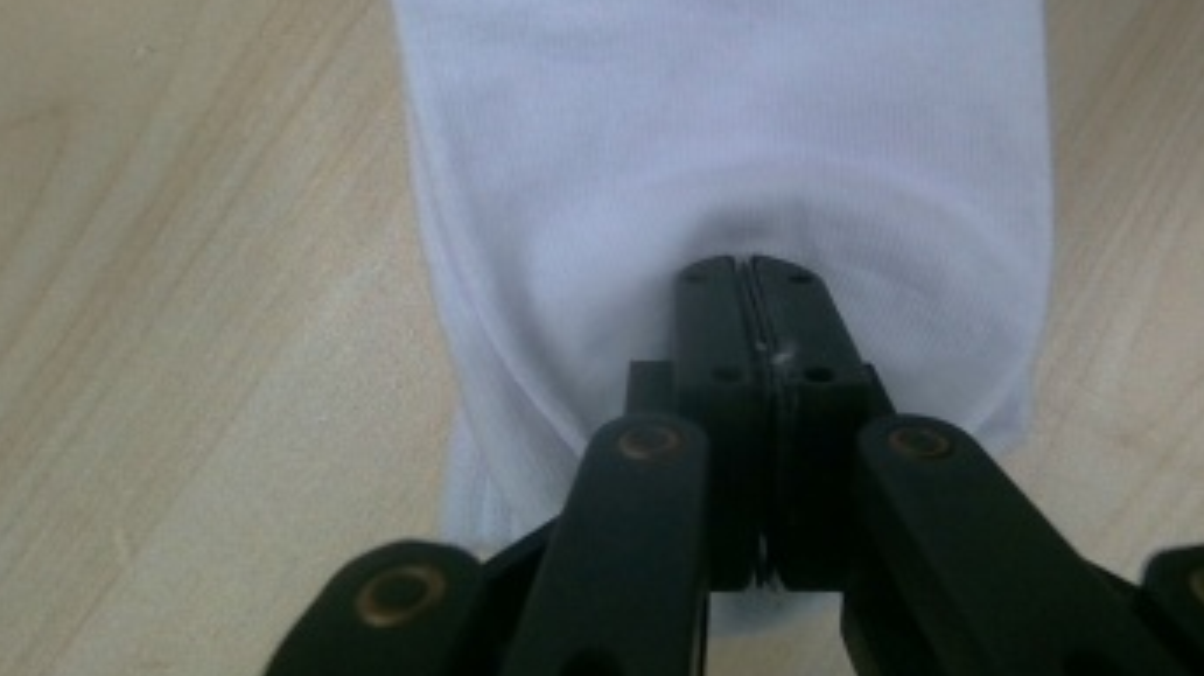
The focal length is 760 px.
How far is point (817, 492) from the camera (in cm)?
7.0
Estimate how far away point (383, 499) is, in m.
0.116
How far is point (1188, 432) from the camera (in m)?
0.127
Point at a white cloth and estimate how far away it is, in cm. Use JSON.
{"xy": [722, 36], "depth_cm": 11.1}
